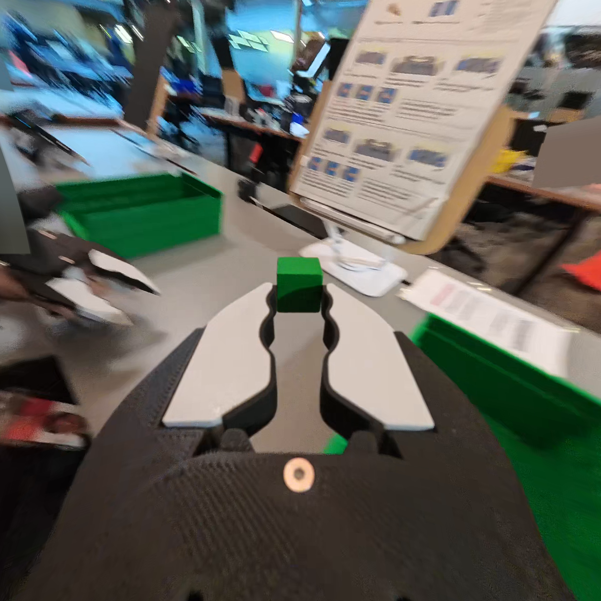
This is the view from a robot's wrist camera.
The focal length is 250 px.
1. Could you work out the distance between the printed board near <406, 114> and the small green cube near <298, 286> (mm)? A rough figure will do.
Around 445 mm.
2. Camera-wise, the white stand near <357, 269> or the small green cube near <298, 286>, which is closer?
The small green cube, it seems.
3. What's the depth of the printed board near <406, 114> in this frame (mm)? A rough figure will do.
Approximately 415 mm.
4. Is the spot at <473, 520> nearer to the camera than the spot at <480, 57>, or the other way round?
That's the spot at <473, 520>.
